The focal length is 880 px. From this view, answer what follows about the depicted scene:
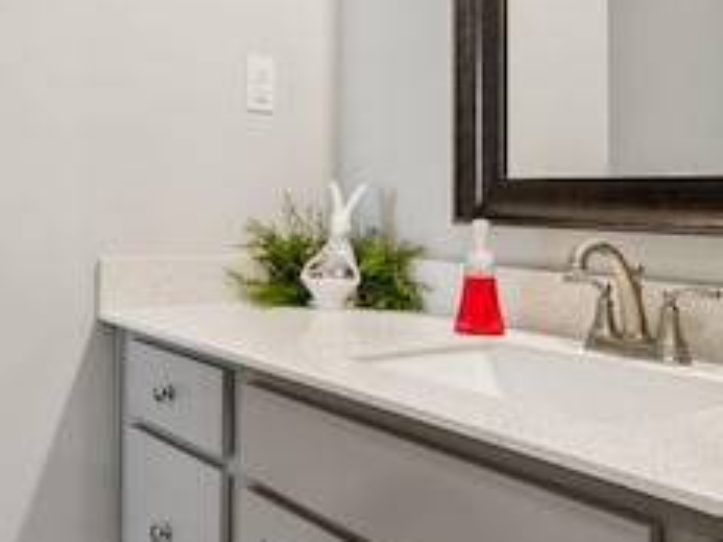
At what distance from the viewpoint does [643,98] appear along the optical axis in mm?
1435

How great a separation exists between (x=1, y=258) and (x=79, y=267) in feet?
0.48

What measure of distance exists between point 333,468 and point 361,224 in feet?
2.76

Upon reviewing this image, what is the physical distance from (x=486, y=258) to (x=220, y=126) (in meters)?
0.60

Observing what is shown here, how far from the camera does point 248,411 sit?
4.15 feet

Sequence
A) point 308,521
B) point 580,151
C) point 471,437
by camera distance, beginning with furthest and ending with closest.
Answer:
point 580,151
point 308,521
point 471,437

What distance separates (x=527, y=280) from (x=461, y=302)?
14 centimetres

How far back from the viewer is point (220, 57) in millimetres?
1713

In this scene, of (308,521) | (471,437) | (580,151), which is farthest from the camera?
(580,151)

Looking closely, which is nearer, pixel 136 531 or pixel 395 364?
pixel 395 364

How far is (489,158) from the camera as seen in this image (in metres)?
1.63

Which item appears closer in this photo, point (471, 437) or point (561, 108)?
point (471, 437)

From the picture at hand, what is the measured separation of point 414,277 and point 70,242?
0.68 meters

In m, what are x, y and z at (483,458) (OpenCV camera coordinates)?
(0.12, 0.19, 0.94)

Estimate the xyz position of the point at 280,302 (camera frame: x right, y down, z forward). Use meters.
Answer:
(-0.17, 0.06, 1.74)

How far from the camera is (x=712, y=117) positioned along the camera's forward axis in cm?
135

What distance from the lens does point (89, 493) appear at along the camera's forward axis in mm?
1597

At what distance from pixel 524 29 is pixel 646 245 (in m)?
0.44

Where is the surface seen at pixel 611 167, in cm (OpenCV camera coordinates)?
(39, -17, 147)

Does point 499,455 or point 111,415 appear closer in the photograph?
point 499,455

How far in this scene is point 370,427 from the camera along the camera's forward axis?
41.9 inches

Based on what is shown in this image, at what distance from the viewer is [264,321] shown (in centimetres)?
154

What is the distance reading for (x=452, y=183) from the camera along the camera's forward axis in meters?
1.71
